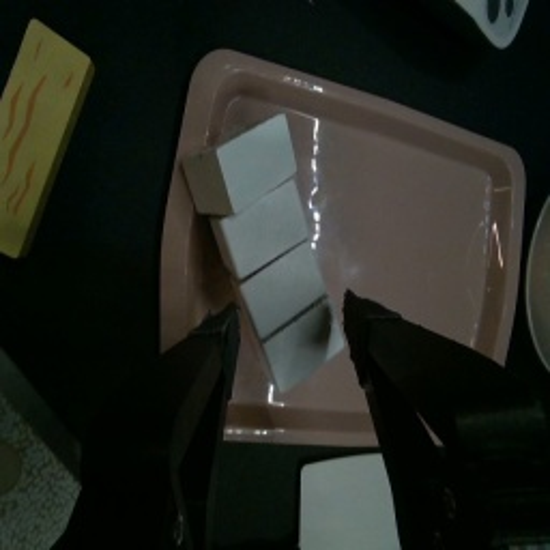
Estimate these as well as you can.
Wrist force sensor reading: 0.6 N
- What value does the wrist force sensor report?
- 0.6 N.
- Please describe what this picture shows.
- The picture shows a black gripper above a pinkish tray that holds a row of four pale blocks, with several other objects around it on a dark surface.
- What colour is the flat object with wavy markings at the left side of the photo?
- The flat object with wavy markings is yellow.
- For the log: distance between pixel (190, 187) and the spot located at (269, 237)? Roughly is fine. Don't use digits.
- two inches
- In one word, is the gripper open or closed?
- Open.
